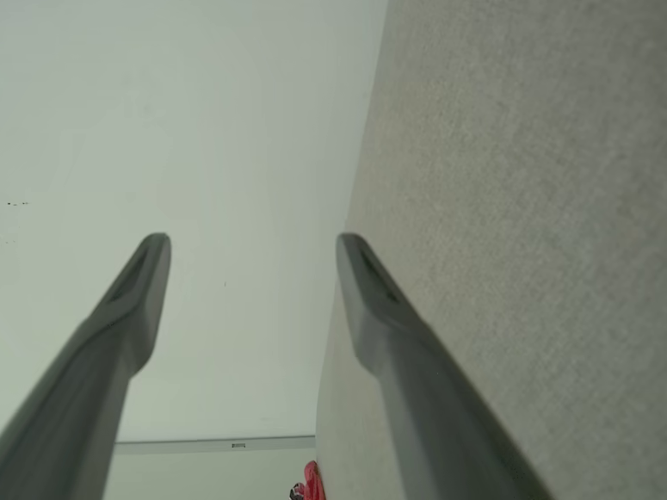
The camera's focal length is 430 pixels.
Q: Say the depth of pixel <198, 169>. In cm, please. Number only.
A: 65.1
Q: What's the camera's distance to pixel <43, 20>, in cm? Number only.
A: 46.8
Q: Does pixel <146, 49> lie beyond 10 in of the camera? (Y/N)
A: Y
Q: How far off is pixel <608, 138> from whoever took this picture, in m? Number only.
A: 0.160
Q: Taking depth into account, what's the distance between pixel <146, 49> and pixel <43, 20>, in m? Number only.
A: 0.138
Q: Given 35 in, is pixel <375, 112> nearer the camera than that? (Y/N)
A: Y
